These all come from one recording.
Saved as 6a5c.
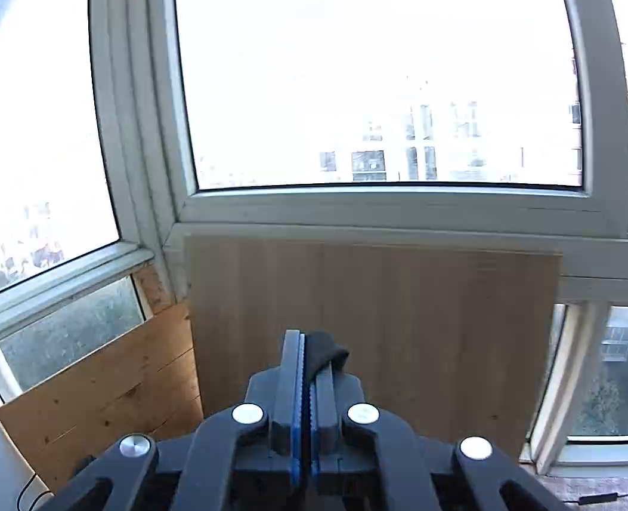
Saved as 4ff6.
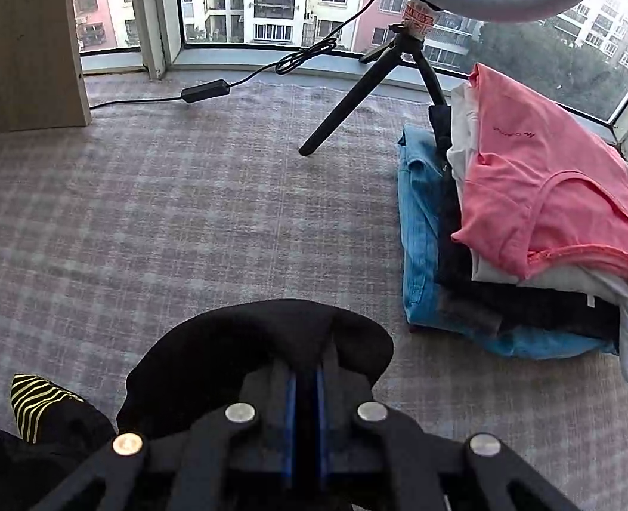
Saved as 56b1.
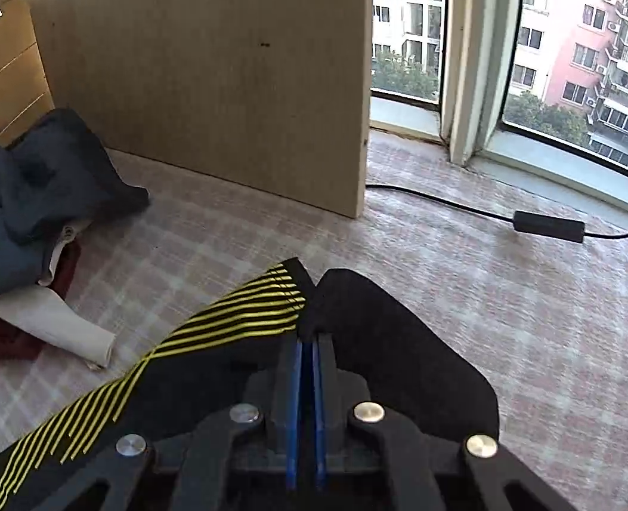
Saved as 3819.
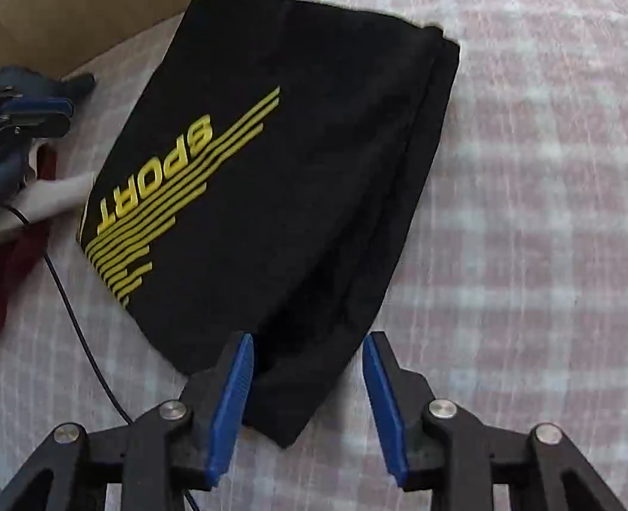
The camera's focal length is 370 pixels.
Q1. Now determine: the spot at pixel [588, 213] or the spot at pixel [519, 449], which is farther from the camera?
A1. The spot at pixel [588, 213], I'd say.

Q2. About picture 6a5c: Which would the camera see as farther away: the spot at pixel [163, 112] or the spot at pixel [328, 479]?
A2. The more distant is the spot at pixel [163, 112].

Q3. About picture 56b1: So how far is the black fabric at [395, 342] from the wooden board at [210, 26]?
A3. Just about 0.267 m.

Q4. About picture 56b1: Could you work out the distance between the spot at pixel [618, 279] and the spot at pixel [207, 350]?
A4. My estimate is 0.367 m.

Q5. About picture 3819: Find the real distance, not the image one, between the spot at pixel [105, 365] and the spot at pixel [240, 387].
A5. I'd say 0.223 m.

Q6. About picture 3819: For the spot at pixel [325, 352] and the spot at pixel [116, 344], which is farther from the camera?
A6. The spot at pixel [116, 344] is deeper.

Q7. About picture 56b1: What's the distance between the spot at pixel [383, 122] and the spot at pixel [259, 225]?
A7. Looks like 0.177 m.

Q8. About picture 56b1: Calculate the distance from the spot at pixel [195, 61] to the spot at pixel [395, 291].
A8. Straight line: 0.259 m.

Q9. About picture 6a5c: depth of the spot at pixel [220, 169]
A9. About 0.553 m.

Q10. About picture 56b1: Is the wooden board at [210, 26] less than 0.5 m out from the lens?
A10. Yes

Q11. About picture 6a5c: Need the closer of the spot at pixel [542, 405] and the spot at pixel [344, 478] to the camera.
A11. The spot at pixel [344, 478] is nearer.

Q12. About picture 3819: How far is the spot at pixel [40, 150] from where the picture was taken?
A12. Looks like 0.337 m.

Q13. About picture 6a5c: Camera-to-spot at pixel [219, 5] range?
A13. Estimated at 0.444 m.

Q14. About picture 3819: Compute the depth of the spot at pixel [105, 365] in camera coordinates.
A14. It's roughly 0.257 m from the lens.

